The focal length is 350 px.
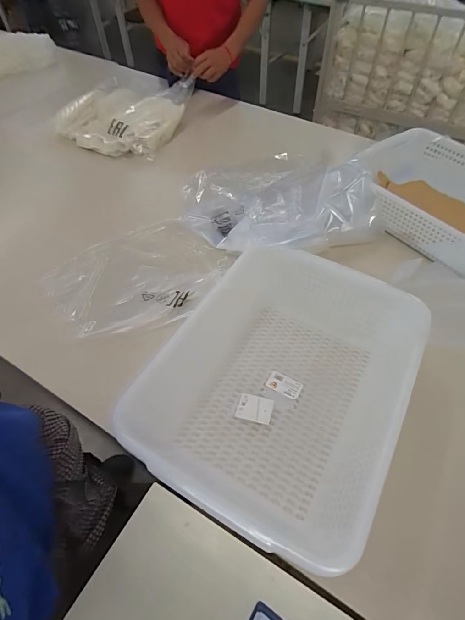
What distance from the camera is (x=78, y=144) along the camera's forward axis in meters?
1.075

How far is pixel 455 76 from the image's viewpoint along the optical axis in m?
1.301

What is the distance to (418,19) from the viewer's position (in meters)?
1.220

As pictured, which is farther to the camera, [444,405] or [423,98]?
[423,98]

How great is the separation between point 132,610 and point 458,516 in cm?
50.5

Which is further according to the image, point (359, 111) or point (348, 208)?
point (359, 111)

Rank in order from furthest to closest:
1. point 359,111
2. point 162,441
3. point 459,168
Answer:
point 359,111
point 459,168
point 162,441

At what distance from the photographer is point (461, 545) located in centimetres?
51.8

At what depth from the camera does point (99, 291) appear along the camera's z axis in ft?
2.523

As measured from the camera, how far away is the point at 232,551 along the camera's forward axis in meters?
0.479

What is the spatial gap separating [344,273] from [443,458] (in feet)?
1.247

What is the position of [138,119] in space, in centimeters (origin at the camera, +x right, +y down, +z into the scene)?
(-27.4, -56.0, 102.7)

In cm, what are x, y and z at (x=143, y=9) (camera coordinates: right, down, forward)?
(-27.8, -94.0, 109.2)

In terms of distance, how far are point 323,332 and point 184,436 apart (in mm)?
321

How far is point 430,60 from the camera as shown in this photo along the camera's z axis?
1.271 m

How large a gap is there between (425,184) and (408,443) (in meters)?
0.674

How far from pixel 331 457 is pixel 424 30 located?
61.29 inches

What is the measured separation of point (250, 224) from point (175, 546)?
0.626 m

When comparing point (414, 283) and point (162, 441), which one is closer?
point (162, 441)

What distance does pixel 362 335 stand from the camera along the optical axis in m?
0.649

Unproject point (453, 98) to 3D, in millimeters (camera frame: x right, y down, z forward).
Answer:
(895, -854, 1359)

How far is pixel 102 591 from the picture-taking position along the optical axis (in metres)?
0.447

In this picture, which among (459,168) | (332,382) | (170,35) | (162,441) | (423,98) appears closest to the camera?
(162,441)
